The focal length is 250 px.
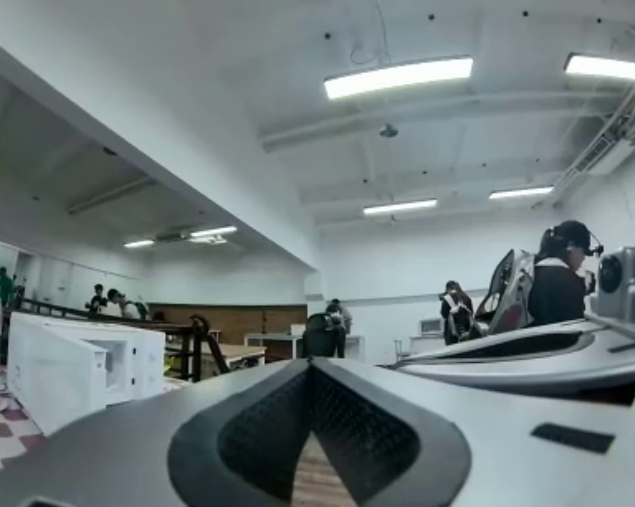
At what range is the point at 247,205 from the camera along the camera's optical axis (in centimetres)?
284.9

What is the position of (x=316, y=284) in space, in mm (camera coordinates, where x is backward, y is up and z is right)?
(-5374, -681, -14)

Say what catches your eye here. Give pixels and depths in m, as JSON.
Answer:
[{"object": "microwave", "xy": [86, 367], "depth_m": 0.292}]

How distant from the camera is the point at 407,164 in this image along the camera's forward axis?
394.0 centimetres

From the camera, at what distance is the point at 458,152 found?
11.812 feet

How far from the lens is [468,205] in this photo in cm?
473.3

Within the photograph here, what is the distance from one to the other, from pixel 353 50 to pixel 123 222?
240.94 inches

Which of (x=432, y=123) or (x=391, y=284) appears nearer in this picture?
(x=432, y=123)

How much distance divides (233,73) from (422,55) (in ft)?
6.99

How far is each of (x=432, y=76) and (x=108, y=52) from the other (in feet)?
7.96

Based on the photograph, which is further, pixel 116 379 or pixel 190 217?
pixel 190 217

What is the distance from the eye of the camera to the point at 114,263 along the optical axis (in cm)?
521.2

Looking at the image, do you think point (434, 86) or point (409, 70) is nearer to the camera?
point (409, 70)

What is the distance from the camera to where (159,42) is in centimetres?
147.3

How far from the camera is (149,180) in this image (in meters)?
3.84

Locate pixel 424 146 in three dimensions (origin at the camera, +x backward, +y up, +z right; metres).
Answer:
(-3.505, 1.629, 1.660)

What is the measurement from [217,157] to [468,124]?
11.062 ft

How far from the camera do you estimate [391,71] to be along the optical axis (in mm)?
1616
